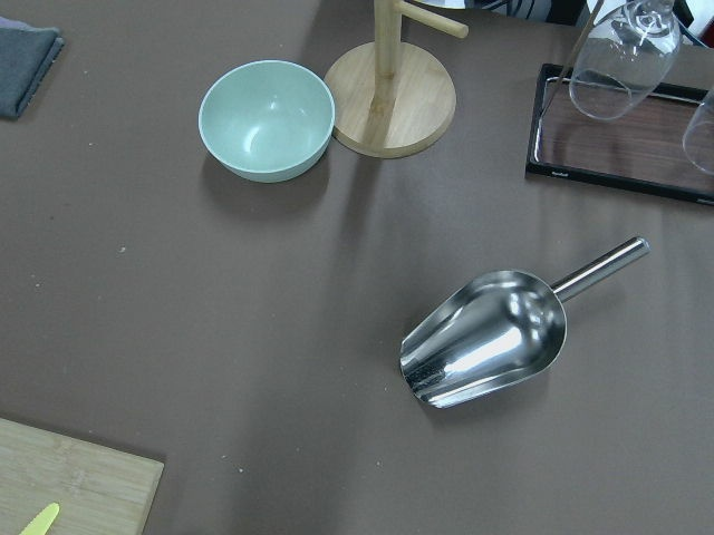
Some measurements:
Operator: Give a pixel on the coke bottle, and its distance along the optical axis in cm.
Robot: I can't spot any coke bottle.
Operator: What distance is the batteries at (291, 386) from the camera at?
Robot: I don't see any batteries in this image.
